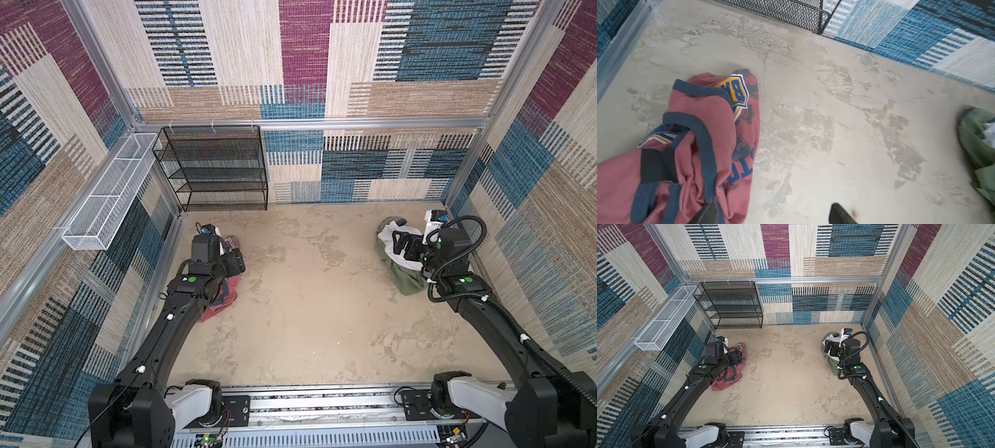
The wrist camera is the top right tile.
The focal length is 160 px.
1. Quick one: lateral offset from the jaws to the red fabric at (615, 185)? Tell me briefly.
About 18.3 centimetres to the left.
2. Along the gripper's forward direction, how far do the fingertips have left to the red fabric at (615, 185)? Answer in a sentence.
That'd be 7.7 centimetres.
